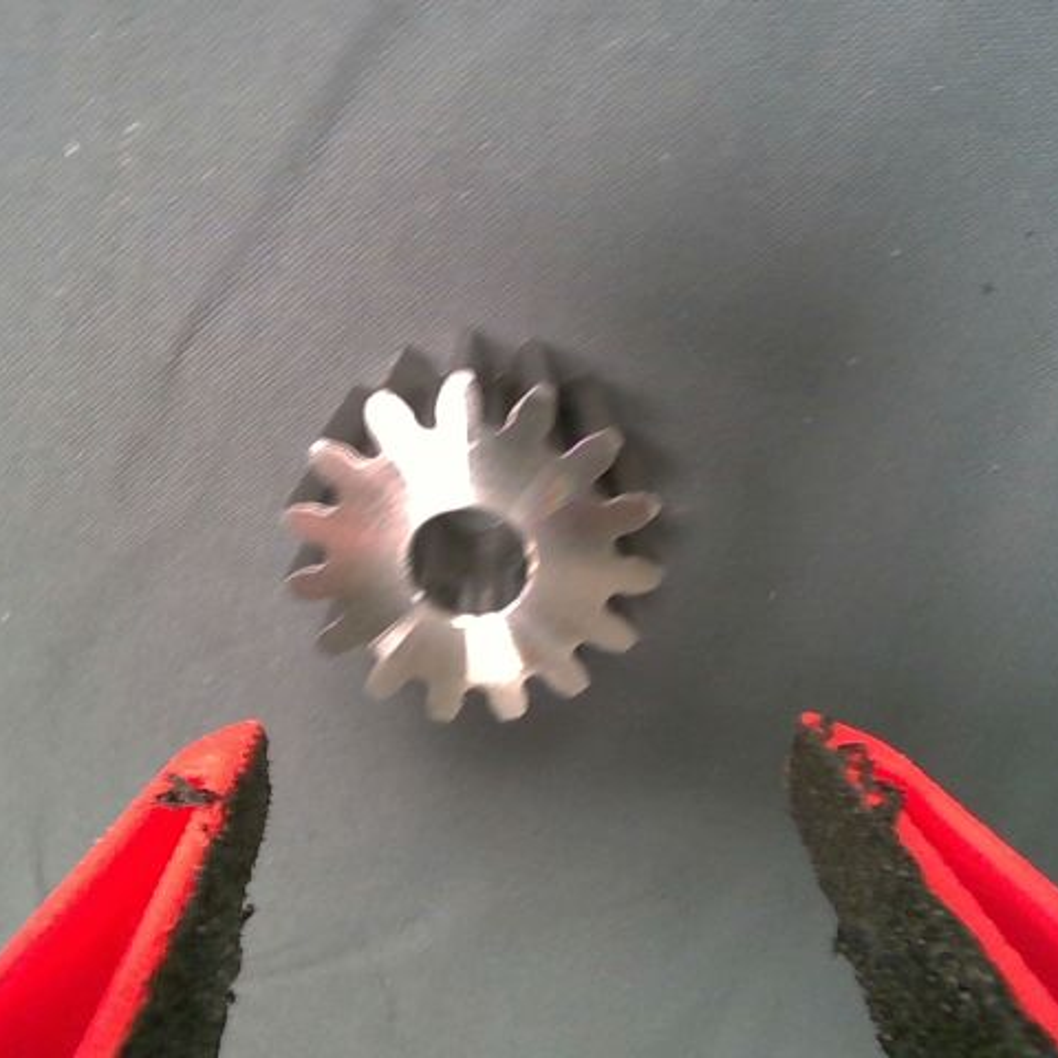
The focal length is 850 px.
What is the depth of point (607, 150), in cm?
11.9
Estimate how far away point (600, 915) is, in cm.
17.1
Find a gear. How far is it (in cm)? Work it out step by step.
Location: (472, 563)
Opposite edges: (467, 371), (477, 686)
Size in pixels = sqrt((477 - 467)^2 + (686 - 371)^2) = 315 px
Physical size ≈ 4.4 cm
Distance = focal length * physical size / size in pixels = 850 * 4.4 / 315 = 11.9 cm
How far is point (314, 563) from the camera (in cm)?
12.0
